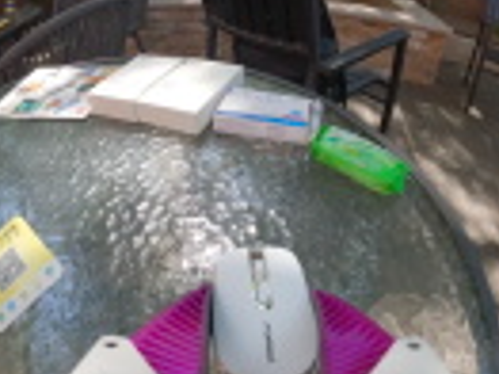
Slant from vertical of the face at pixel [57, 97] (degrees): 90
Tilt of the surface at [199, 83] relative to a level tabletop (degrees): 3
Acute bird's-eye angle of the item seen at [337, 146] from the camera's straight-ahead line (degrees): 49
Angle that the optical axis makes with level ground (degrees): 45
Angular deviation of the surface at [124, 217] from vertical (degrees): 90
